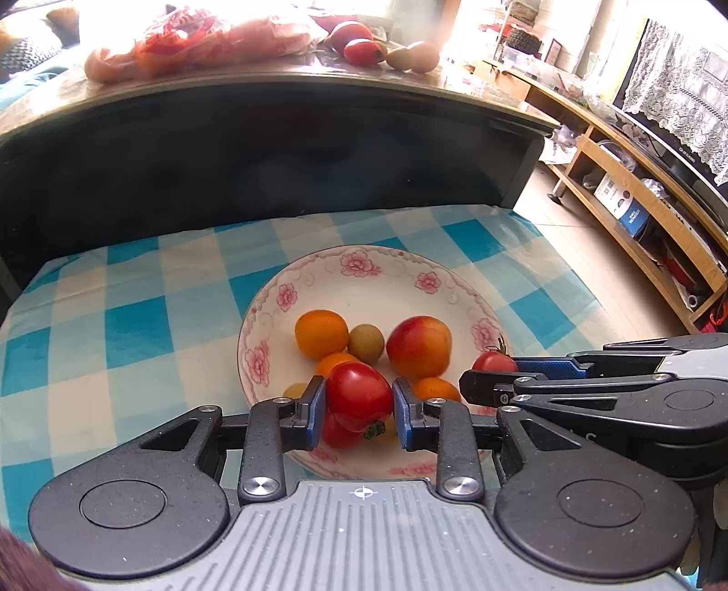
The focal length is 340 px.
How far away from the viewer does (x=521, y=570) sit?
3.7 cm

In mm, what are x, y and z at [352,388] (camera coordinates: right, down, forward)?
(-4, 34, 140)

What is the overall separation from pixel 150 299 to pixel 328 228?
6.86 inches

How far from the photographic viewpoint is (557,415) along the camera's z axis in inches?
3.85

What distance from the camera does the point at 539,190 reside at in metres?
1.179

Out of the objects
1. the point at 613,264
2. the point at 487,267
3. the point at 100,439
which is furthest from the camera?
the point at 613,264

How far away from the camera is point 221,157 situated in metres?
0.244

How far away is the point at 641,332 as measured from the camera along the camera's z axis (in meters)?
0.781

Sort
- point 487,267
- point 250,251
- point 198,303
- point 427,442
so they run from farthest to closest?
point 487,267 → point 250,251 → point 198,303 → point 427,442

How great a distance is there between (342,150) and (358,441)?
0.779 feet

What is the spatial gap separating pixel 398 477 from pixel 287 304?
13.7cm

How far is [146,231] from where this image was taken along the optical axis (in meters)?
0.267

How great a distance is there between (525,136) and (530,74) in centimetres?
131.0

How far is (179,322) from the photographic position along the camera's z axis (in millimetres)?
229

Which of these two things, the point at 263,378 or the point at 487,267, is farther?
the point at 487,267

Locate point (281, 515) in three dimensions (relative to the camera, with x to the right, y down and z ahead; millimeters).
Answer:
(-15, 38, 53)

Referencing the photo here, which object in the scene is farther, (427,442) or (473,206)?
(473,206)

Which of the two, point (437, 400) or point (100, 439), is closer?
point (437, 400)

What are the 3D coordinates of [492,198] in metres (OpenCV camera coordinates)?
(0.166, -0.139, 0.394)

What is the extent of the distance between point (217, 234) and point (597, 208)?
1182 mm

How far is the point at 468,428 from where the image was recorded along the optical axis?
0.086 meters

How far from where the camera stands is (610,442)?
0.082 m

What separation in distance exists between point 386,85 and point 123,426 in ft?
1.021
